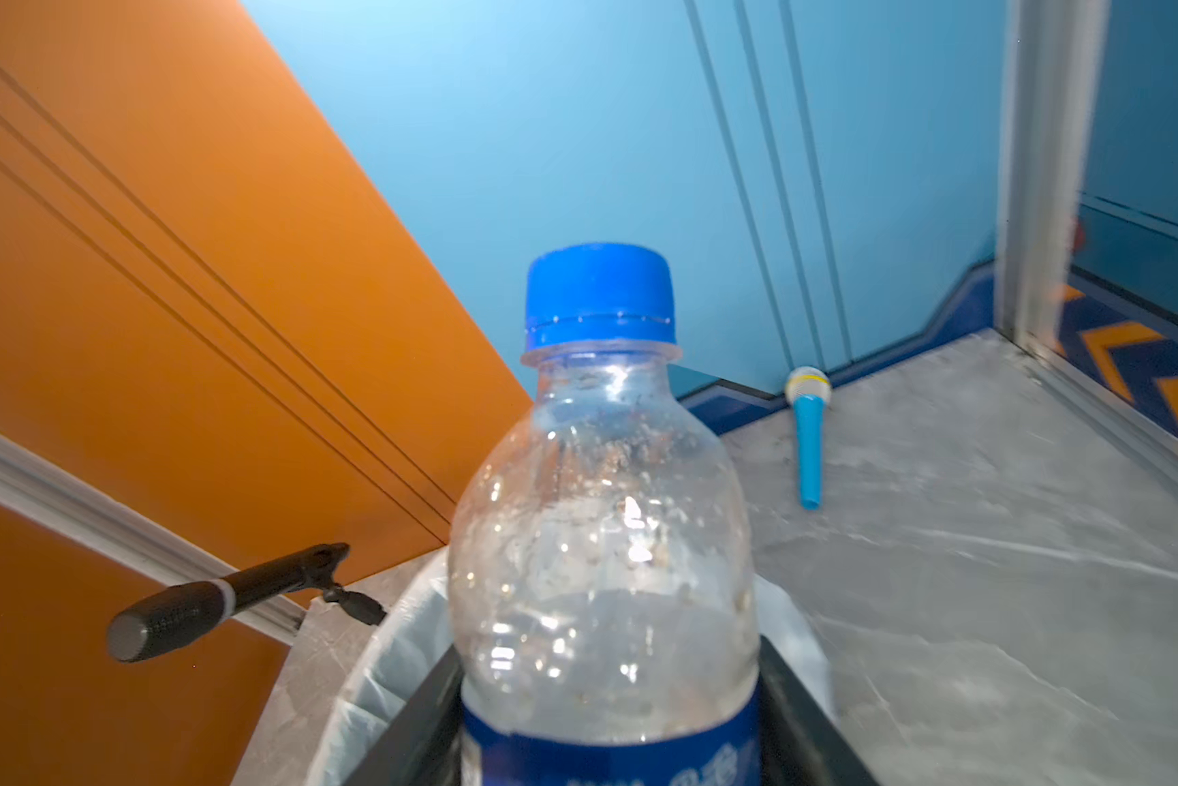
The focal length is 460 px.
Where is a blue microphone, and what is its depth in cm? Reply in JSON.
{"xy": [810, 437], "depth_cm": 53.9}
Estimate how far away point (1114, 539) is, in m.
0.376
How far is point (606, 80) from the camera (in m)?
0.408
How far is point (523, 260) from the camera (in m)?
0.496
